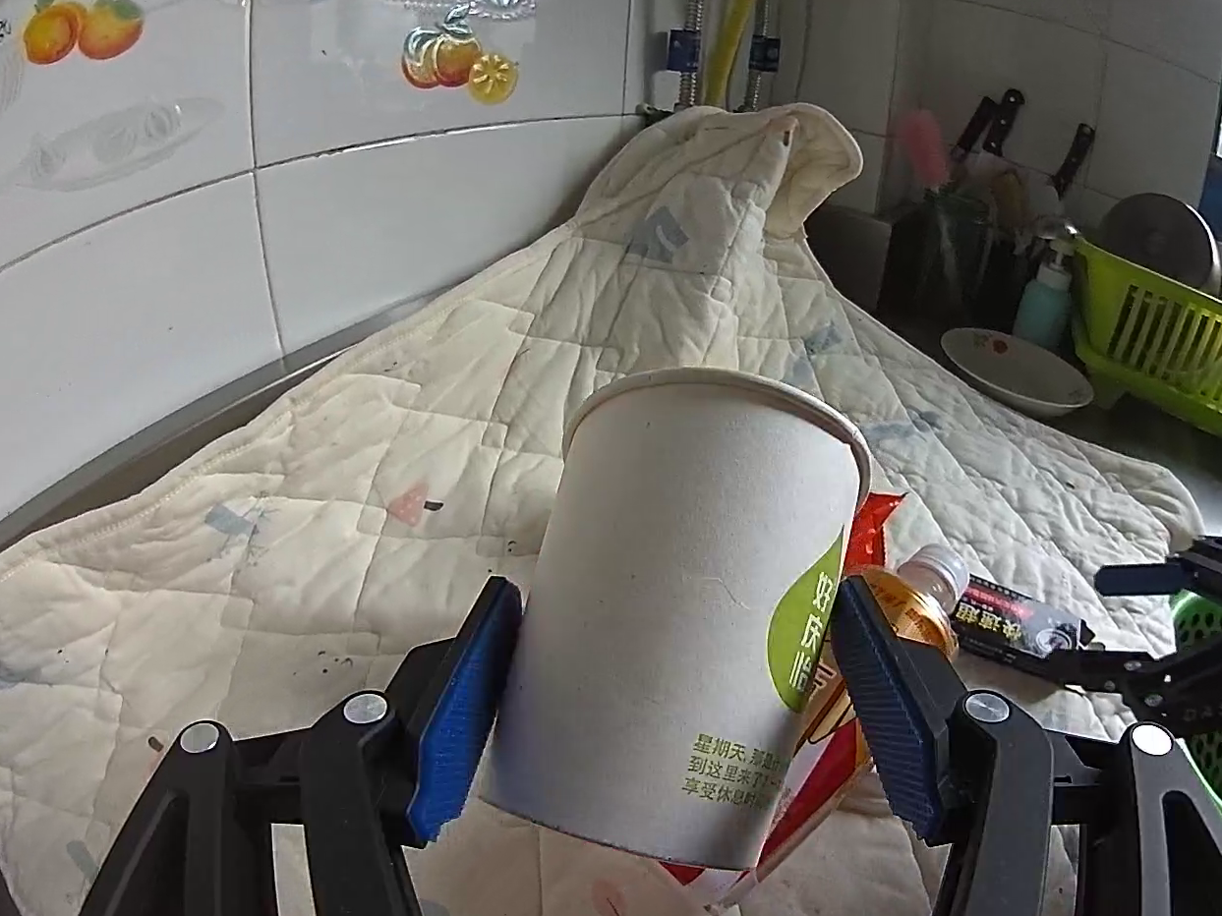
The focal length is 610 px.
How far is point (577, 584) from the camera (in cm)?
9.4
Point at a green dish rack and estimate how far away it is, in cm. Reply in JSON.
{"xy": [1160, 340], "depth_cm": 50.1}
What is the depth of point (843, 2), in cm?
58.9
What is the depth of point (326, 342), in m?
0.306
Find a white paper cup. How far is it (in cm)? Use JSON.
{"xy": [712, 491], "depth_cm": 9.7}
